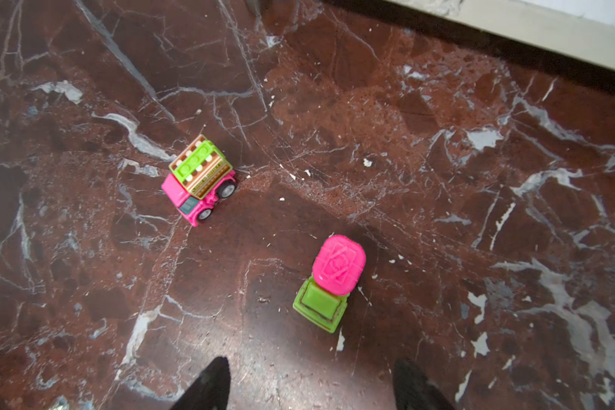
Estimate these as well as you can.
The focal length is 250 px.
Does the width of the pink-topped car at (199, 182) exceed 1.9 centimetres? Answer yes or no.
yes

